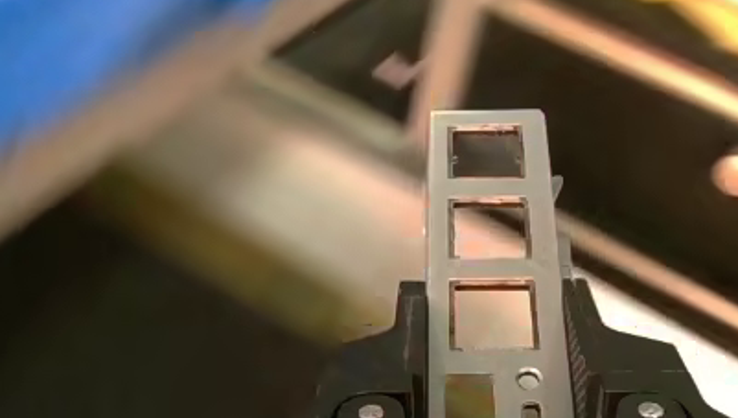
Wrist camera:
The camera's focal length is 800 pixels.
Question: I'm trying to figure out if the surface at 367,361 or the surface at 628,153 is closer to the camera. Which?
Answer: surface at 367,361

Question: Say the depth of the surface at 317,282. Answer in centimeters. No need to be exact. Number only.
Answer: 52

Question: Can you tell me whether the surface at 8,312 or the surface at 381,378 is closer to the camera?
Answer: surface at 381,378

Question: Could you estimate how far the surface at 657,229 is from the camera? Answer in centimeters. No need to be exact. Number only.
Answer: 102

